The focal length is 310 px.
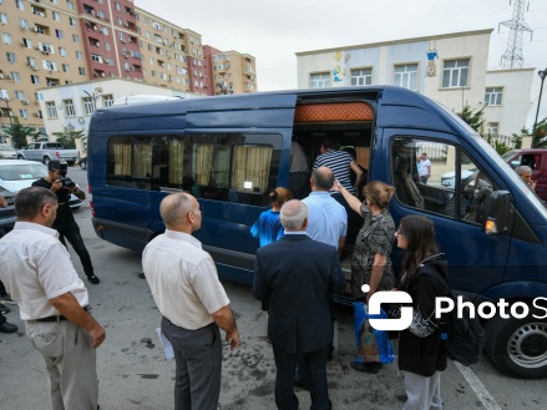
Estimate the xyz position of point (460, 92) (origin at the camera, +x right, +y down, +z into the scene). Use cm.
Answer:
(1147, -685, 1785)

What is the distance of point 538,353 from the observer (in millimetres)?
2583

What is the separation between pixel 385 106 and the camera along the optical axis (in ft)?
10.5

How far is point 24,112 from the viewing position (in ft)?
146

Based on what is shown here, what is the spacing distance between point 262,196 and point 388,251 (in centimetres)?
190

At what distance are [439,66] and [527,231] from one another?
768 inches

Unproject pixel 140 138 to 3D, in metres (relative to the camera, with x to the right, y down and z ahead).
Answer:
(-2.11, -1.05, 5.29)

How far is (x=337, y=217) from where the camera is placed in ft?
9.56

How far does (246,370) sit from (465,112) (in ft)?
62.0

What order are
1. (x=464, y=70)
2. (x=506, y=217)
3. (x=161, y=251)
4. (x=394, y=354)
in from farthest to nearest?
1. (x=464, y=70)
2. (x=394, y=354)
3. (x=506, y=217)
4. (x=161, y=251)

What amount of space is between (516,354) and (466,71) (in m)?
20.0

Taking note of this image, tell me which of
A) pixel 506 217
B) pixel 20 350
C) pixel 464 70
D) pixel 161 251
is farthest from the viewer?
pixel 464 70

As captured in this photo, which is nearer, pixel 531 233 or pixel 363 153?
pixel 531 233

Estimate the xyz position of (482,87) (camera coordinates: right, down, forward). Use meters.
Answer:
(12.54, -7.00, 17.31)

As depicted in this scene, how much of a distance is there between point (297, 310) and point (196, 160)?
3173 mm

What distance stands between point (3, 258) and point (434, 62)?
21.7 m

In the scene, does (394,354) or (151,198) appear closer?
(394,354)

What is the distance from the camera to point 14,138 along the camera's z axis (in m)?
39.1

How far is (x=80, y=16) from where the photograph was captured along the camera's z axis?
4997cm

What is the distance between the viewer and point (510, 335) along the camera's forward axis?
8.43 ft

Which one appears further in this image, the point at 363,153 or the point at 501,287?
the point at 363,153

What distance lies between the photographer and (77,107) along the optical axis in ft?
124

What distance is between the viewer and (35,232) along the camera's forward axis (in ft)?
6.86
